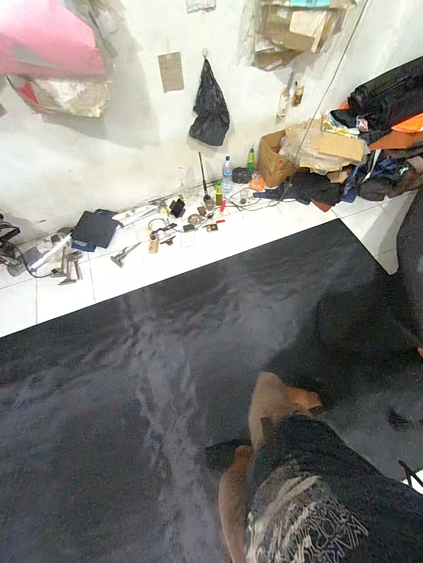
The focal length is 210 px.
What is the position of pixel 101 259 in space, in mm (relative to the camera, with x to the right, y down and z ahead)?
(-826, -163, 1556)

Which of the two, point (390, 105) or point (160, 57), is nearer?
point (160, 57)

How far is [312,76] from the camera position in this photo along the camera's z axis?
141.7cm

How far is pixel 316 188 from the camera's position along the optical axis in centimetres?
164.8

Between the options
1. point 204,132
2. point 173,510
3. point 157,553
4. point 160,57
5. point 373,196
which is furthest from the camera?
point 373,196

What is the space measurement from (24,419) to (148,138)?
67.55 inches

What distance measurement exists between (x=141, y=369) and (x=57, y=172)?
1.47 meters

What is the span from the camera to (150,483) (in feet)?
3.30

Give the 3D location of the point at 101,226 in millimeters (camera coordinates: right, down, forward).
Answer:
(-880, -439, 1669)

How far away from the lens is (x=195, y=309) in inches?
58.87

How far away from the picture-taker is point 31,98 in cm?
92.5

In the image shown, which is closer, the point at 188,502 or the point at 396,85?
the point at 188,502

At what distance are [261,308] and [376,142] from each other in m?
1.56

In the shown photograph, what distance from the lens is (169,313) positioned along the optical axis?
1.47m

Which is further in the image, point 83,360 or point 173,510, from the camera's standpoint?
point 83,360

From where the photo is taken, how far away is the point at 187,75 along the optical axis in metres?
1.20

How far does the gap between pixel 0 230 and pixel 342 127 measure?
2.49 m

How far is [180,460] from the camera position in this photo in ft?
3.56

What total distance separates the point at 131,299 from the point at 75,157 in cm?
103.1

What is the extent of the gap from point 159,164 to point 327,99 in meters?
1.32

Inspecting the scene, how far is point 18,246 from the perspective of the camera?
149.1 cm

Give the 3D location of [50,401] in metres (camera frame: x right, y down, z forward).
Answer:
(-0.823, 0.613, 1.062)

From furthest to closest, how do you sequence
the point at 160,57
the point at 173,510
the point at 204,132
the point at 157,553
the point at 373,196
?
the point at 373,196, the point at 204,132, the point at 160,57, the point at 173,510, the point at 157,553
